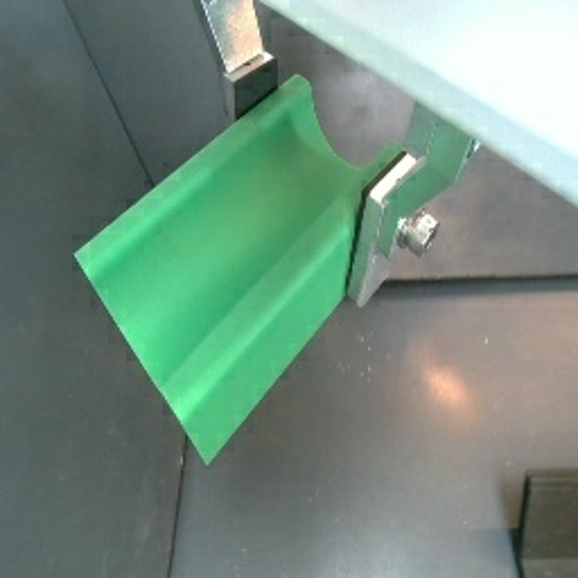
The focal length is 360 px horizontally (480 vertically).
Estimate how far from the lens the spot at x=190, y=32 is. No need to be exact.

Along the camera's viewing axis, the spot at x=190, y=32 is 26 cm out.

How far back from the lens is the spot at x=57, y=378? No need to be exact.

The camera sees the spot at x=57, y=378 at a depth of 19 cm.

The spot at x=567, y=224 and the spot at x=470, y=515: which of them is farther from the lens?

In terms of distance to the camera, between the spot at x=567, y=224 and the spot at x=470, y=515 the larger belongs to the spot at x=567, y=224.

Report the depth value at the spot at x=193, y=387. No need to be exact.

The depth of the spot at x=193, y=387 is 11 cm.

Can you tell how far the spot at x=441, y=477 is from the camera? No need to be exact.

In this image, the depth of the spot at x=441, y=477 is roughly 23 cm.

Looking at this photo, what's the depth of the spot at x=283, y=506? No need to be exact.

The photo places the spot at x=283, y=506 at a depth of 22 cm.

